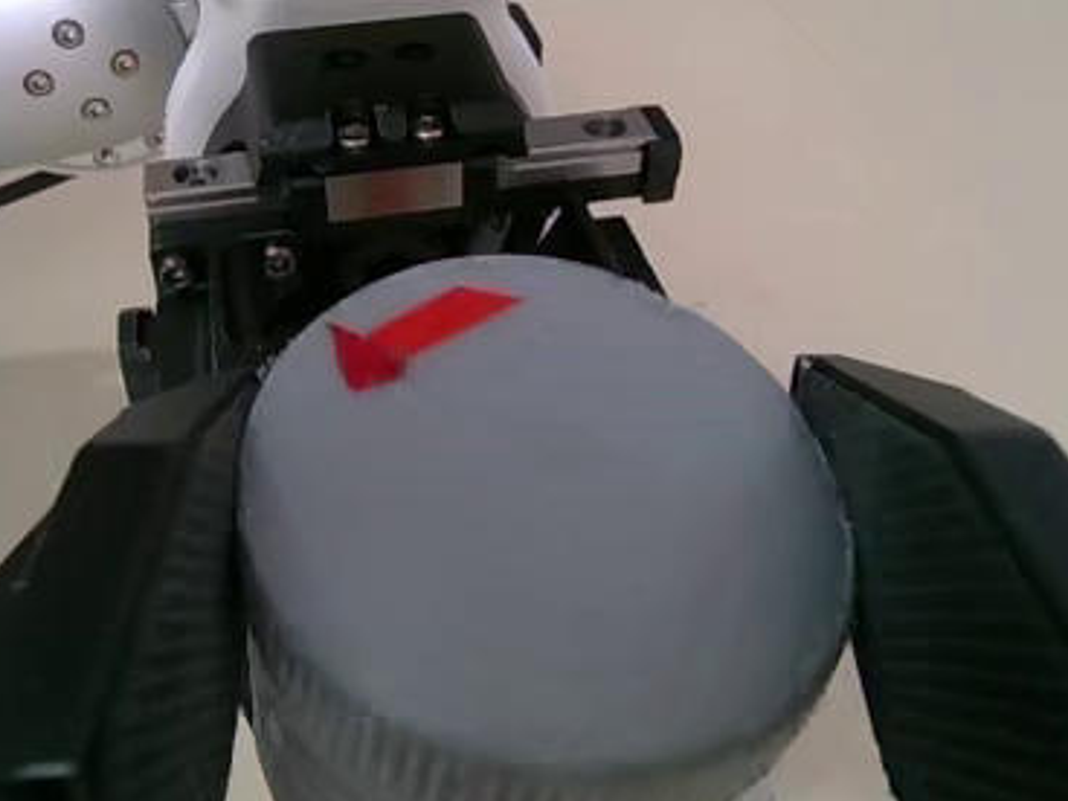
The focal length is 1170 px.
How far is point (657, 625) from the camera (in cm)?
7.8
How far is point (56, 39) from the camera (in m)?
0.216
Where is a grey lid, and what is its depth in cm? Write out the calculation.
Pixel: (558, 552)
Endpoints: (245, 518), (840, 518)
Size in pixels = 840 - 245 = 595 px
Real size ~ 4.5 cm
Distance = focal length * real size / size in pixels = 1170 * 4.5 / 595 = 8.8 cm
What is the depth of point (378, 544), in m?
0.082
